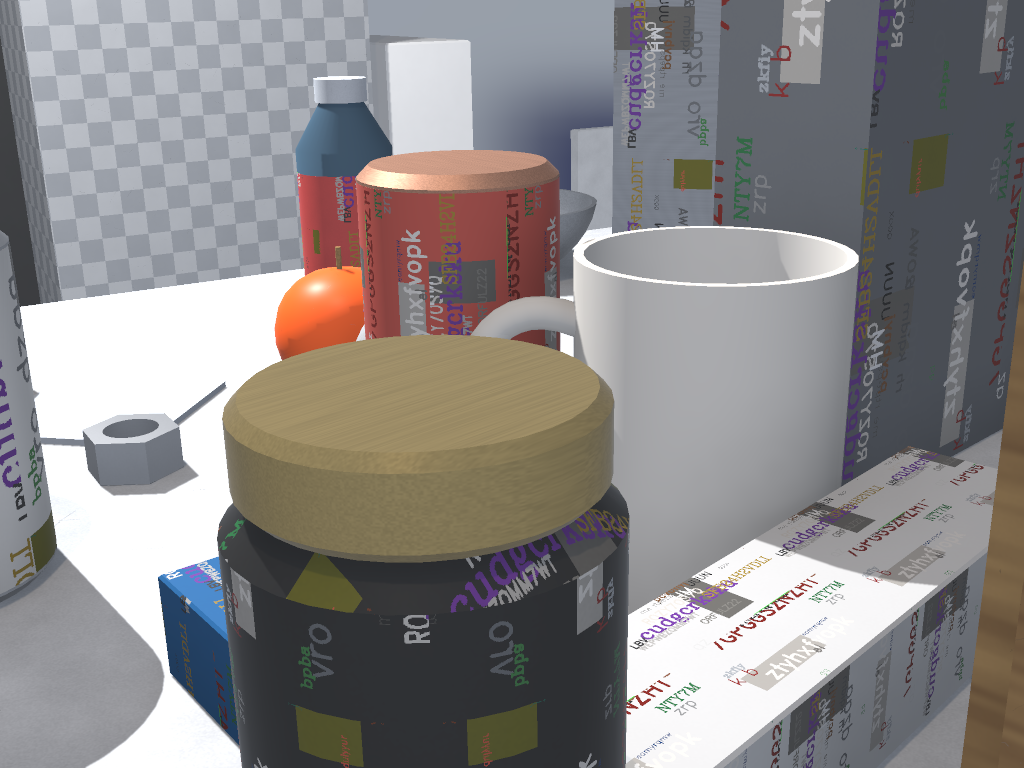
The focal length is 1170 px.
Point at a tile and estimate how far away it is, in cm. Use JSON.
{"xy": [112, 398], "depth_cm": 52.8}
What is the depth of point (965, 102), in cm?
39.5
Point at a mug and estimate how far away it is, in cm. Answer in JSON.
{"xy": [709, 381], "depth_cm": 31.0}
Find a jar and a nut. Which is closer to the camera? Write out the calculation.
Jar: at (426, 559), depth ~ 14.6 cm
Nut: at (133, 453), depth ~ 43.6 cm
Compare the depths: 14.6 < 43.6
Closer: jar
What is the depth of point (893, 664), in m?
0.267
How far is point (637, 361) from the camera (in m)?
0.317
